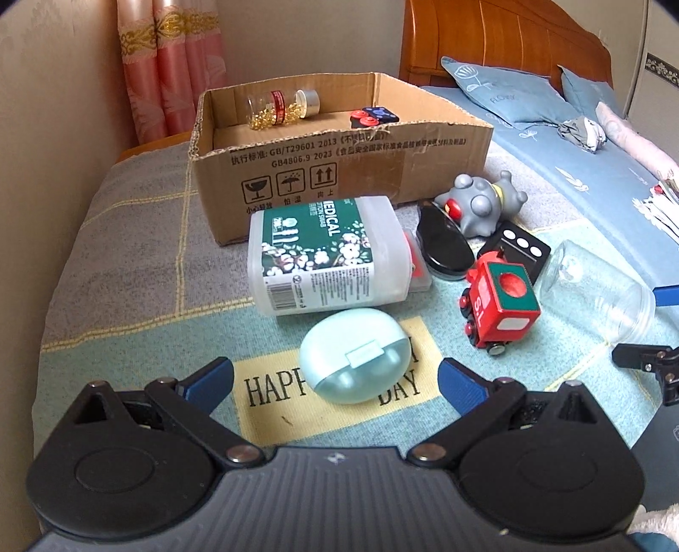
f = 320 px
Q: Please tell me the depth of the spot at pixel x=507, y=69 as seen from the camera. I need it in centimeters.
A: Looks like 100.8 cm.
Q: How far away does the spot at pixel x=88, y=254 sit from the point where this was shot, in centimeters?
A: Around 21.8 cm.
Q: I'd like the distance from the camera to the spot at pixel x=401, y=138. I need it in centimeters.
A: Depth: 21.3 cm.
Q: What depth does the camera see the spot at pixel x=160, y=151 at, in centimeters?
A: The spot at pixel x=160, y=151 sits about 34.7 cm away.
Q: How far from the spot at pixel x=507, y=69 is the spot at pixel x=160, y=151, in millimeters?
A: I'd say 1429 mm.
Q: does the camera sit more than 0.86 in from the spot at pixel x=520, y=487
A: Yes.
